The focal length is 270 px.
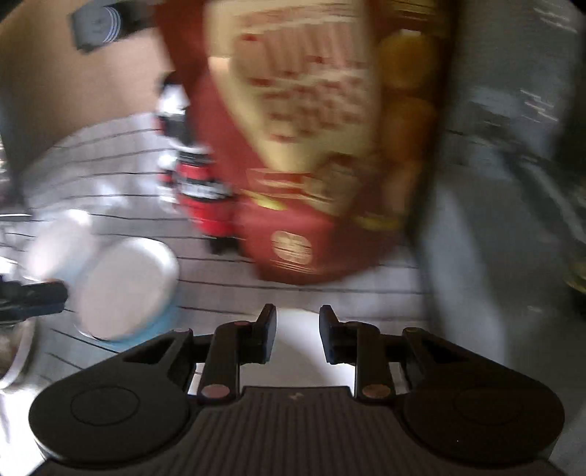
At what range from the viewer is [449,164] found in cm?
24.2

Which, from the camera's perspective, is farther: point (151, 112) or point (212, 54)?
point (151, 112)

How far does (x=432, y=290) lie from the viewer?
0.920 feet

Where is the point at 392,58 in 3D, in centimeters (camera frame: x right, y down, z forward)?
(8.1, -15.8, 18.2)

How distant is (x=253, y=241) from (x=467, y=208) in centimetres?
21.6

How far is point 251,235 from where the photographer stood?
0.28 m

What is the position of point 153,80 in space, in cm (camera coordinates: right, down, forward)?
(-20.8, -23.6, 30.0)

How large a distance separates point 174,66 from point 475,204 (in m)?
0.25

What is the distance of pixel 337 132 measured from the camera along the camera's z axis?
0.19m

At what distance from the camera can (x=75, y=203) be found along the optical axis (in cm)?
40.0

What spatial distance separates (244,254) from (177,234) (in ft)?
0.41

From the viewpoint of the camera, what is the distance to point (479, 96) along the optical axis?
6.61 inches

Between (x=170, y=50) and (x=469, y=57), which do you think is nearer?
(x=170, y=50)

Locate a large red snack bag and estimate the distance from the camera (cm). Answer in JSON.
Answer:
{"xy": [315, 147], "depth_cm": 19.3}

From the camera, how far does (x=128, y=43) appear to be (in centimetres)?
24.6

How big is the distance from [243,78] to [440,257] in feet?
0.84

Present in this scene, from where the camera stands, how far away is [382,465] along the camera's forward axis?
0.106 feet

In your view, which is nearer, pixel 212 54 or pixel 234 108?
pixel 212 54
